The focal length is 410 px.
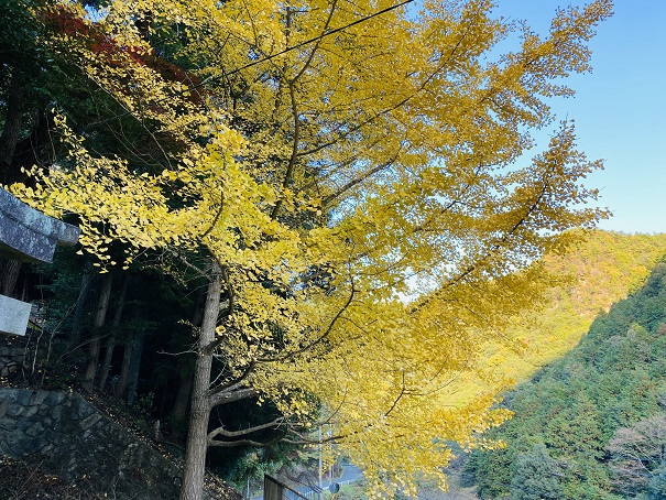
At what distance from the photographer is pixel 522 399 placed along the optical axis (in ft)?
87.6

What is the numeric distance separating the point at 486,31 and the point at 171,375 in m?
8.58

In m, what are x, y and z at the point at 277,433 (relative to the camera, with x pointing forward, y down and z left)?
(8.84, 3.94, 1.18)

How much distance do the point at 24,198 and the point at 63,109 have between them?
9.05 feet

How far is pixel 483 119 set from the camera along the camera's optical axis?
395 centimetres

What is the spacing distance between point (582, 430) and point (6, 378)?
24.2 meters

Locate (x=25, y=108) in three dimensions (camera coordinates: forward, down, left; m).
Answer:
(5.56, -1.91, 4.15)

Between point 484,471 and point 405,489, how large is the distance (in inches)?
1006

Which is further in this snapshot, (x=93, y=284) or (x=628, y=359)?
(x=628, y=359)

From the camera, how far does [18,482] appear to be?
4.92m

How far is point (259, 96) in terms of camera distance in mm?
5363

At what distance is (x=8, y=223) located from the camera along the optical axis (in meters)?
1.78

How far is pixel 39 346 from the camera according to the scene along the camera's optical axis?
23.0ft

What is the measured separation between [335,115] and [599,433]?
2361cm

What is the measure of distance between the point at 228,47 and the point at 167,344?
21.7ft

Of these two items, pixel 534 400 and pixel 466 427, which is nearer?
pixel 466 427

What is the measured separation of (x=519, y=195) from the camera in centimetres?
321

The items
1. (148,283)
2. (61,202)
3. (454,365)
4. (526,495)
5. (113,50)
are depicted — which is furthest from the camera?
(526,495)

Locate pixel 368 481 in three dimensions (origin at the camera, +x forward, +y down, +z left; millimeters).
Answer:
(3951, 2228, -339)

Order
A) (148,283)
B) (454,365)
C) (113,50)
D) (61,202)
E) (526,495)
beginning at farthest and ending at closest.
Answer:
(526,495), (148,283), (113,50), (454,365), (61,202)

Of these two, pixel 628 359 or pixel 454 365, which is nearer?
pixel 454 365

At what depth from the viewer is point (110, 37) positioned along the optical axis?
4762mm

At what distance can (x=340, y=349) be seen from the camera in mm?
3348
